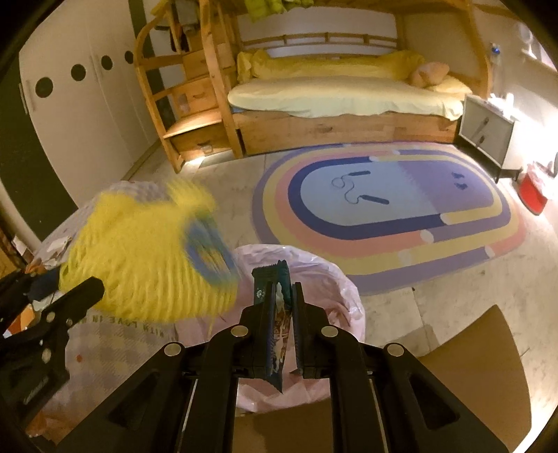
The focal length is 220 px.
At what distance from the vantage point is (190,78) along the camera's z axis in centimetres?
133.2

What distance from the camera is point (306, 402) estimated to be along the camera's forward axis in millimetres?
195

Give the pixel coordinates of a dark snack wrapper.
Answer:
(277, 328)

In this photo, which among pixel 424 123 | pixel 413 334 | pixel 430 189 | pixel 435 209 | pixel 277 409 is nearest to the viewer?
pixel 277 409

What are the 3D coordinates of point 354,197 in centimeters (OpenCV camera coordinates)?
(29.6, -16.5, 83.9)

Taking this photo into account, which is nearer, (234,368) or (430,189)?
(234,368)

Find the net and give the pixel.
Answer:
(146, 258)

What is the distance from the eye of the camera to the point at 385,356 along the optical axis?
62 millimetres

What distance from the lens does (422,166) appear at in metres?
0.930

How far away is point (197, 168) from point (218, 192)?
1.296 feet

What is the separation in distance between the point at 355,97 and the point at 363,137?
25.5 centimetres

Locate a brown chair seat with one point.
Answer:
(471, 366)

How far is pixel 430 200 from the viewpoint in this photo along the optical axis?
2.494 feet

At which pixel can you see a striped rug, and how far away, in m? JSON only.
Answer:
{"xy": [391, 209], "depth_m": 0.762}

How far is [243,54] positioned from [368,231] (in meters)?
1.768

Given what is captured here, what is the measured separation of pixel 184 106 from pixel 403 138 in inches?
59.50

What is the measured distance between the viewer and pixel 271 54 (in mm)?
1676

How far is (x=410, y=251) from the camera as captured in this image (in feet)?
2.045

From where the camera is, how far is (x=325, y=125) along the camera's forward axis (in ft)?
3.513

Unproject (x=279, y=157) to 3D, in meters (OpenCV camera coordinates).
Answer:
(-0.014, -0.449, 1.152)

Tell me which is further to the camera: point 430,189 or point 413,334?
point 430,189
